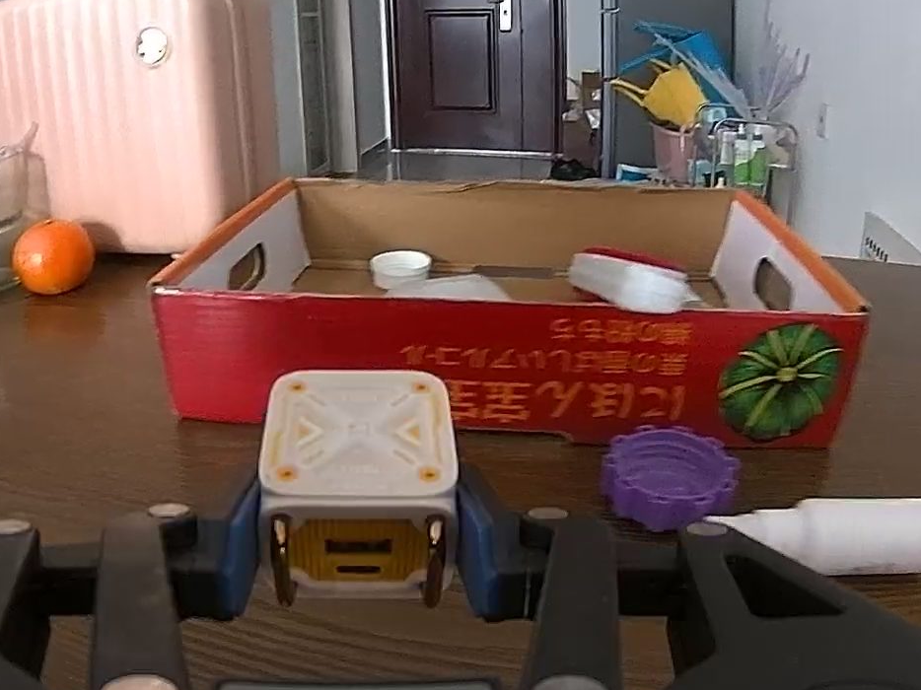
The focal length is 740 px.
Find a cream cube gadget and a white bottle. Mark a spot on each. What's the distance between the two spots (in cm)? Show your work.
Cream cube gadget: pixel (358, 469), depth ≈ 12.9 cm
White bottle: pixel (835, 536), depth ≈ 20.8 cm
Gap across the image ≈ 17.4 cm
Depth gap = 20.8 - 12.9 = 7.9 cm
Straight-line distance = √(gap across the image² + depth gap²) = √(17.4² + 7.9²) = 19.1 cm
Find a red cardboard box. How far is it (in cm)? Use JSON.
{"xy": [769, 359], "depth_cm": 27.8}
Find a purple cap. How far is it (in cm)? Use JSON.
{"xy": [665, 479], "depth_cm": 25.5}
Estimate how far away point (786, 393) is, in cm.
28.3
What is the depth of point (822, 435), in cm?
28.8
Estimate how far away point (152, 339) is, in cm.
45.0
